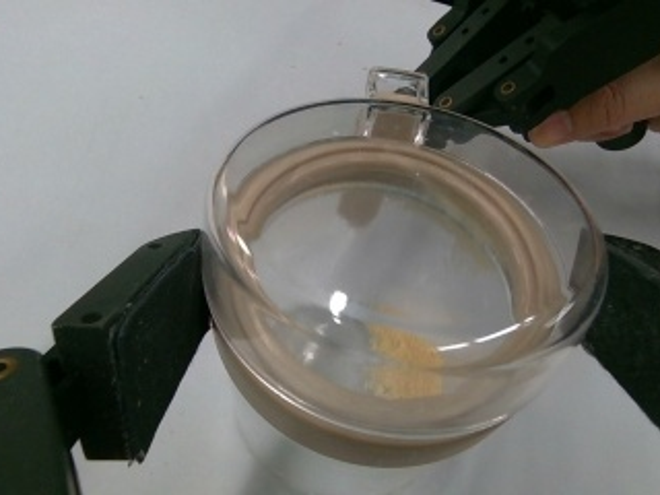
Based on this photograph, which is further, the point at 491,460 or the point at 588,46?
the point at 491,460

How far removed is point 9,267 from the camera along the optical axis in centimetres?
18.9

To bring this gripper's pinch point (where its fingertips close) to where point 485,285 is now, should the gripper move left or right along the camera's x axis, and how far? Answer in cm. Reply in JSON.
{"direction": "right", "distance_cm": 2.1}

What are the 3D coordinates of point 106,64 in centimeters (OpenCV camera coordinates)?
(-13.3, -10.9, 26.9)

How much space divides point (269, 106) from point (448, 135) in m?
0.171

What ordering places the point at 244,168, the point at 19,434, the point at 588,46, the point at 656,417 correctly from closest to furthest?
the point at 19,434 → the point at 656,417 → the point at 244,168 → the point at 588,46

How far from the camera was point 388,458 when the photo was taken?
0.080m

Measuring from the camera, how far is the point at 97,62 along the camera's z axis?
0.883ft

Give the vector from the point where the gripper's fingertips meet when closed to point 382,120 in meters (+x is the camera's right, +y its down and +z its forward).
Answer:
(0.000, -0.035, 0.004)

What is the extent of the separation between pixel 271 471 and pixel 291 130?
11.7 cm

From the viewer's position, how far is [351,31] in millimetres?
321

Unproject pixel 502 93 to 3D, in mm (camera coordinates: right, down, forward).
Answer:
(59, -53, 152)

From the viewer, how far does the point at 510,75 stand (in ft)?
0.494

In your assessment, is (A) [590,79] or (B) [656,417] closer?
(B) [656,417]

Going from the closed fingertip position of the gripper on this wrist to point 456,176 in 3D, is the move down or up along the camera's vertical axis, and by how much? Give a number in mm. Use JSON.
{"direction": "up", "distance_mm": 19}

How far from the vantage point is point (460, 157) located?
11.4 centimetres

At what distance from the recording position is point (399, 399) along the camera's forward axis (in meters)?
0.075

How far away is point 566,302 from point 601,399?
12.8cm

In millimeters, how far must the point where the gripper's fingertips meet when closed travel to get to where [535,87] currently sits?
86

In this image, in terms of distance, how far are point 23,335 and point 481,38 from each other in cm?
20.8

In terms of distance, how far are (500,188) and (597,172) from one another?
0.655 feet

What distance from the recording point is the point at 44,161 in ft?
0.732

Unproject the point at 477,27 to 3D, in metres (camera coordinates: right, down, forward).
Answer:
(0.056, -0.083, 0.167)

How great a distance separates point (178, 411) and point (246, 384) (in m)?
0.096

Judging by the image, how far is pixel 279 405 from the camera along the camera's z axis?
7.9cm

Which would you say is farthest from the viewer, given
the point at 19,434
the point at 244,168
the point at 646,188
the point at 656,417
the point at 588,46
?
the point at 646,188
